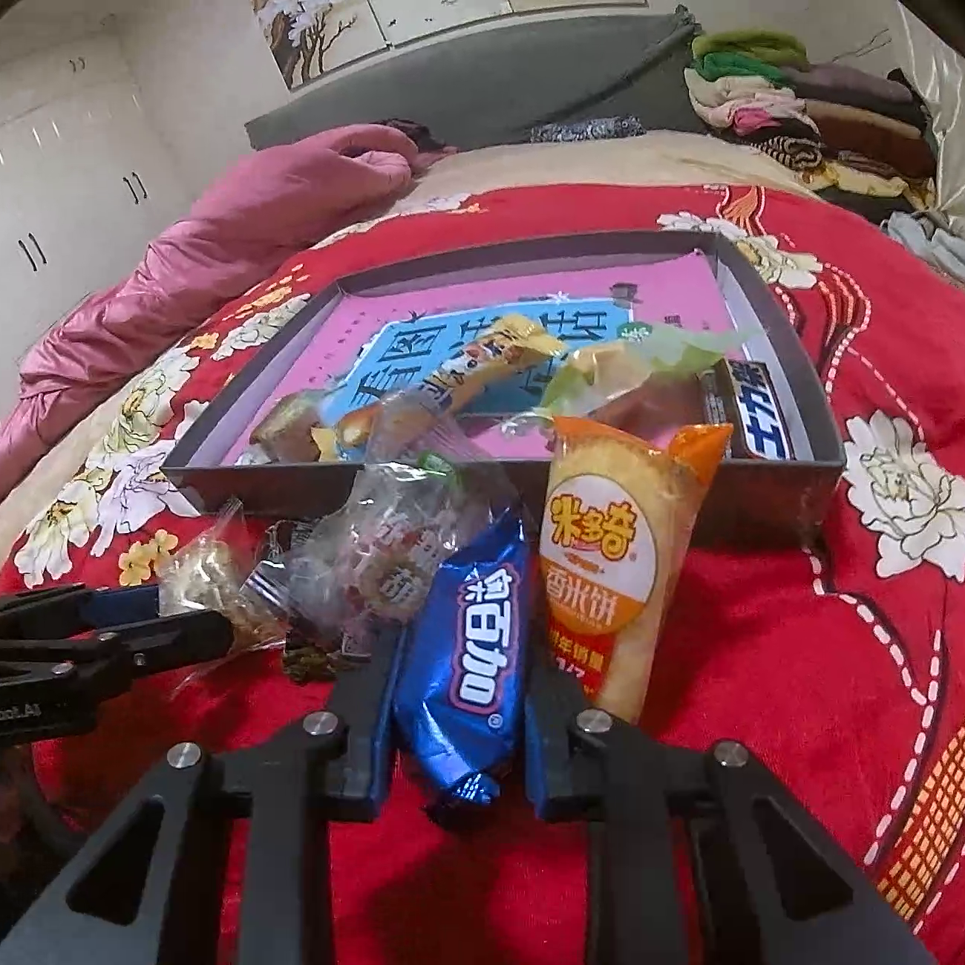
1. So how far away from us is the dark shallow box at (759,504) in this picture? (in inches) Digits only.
4.6
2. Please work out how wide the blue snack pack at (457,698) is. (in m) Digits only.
0.025
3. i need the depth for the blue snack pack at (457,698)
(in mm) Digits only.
83
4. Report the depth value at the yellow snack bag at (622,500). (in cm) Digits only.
9.5
